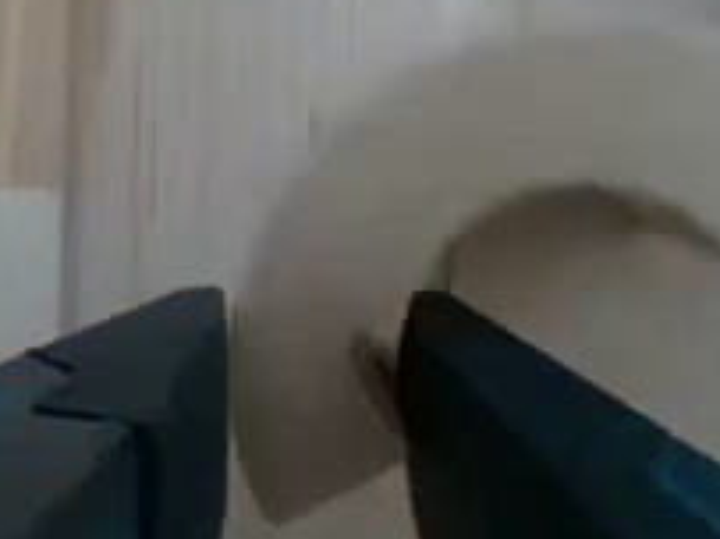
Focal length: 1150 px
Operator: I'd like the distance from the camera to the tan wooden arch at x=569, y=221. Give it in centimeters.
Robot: 12.0 centimeters or so.
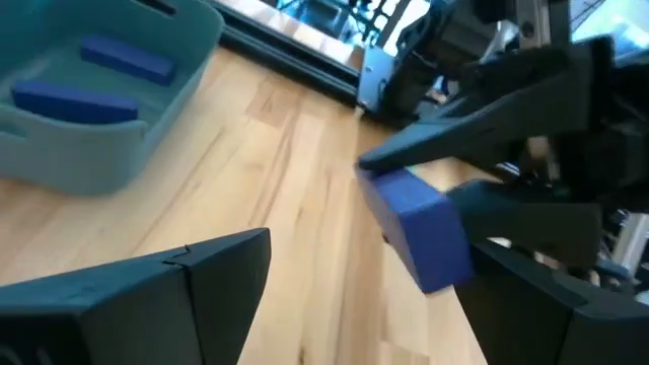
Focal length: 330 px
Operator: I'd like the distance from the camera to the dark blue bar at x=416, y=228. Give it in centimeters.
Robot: 8.7 centimeters or so.
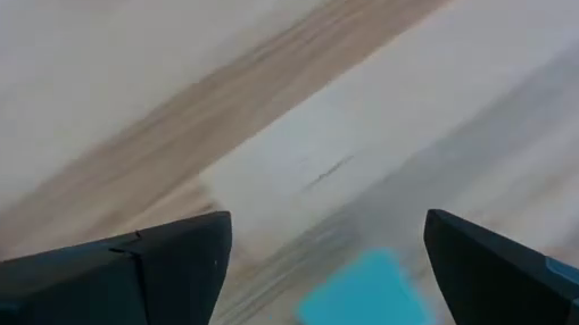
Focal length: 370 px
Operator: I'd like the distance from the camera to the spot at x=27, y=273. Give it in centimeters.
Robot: 4.9 centimeters or so.
